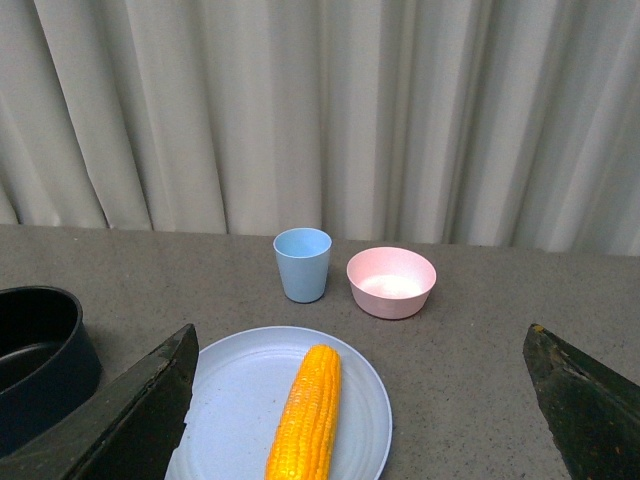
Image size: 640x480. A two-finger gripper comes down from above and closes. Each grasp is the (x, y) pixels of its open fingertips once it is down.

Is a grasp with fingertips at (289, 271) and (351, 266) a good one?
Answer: No

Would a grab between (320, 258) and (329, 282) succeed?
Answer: Yes

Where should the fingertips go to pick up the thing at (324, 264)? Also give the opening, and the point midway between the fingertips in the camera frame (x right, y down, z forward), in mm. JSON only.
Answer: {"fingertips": [[272, 273], [335, 269]], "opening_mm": 84, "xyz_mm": [-22, 35, 528]}

